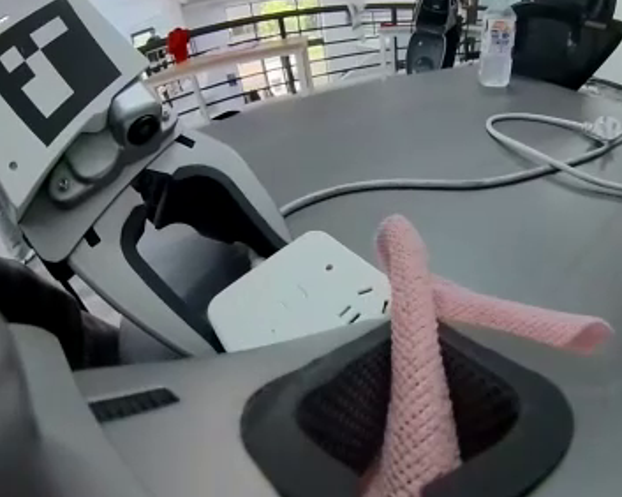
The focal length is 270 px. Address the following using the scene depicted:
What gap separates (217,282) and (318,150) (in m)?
0.195

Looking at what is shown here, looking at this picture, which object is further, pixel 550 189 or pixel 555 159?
pixel 555 159

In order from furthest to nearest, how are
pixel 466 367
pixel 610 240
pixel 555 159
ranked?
pixel 555 159
pixel 610 240
pixel 466 367

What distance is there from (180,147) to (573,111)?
548 mm

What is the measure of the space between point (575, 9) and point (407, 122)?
61.5cm

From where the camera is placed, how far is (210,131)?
463 mm

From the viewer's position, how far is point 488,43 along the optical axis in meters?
0.333

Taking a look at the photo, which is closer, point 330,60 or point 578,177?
point 578,177

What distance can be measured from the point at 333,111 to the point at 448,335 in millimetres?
417

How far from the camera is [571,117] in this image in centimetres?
24.6

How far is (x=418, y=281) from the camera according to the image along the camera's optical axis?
98 mm

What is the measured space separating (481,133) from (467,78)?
329 mm

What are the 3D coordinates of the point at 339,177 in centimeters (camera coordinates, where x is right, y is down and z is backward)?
(2.7, -7.3, -27.0)

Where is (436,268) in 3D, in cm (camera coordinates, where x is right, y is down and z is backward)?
(8.2, 1.6, -16.7)

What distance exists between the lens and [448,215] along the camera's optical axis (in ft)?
0.638

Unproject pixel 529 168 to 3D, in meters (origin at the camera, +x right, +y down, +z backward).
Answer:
(0.221, -0.076, -0.200)

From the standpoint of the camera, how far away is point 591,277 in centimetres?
11.6

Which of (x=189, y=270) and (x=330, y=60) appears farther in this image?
(x=330, y=60)

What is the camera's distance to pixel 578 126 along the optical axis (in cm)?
21.3

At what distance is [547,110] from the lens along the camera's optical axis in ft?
0.915

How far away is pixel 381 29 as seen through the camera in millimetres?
1984

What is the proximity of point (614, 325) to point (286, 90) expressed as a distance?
357.7 cm

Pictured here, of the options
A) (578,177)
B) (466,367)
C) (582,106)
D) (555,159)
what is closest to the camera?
(466,367)
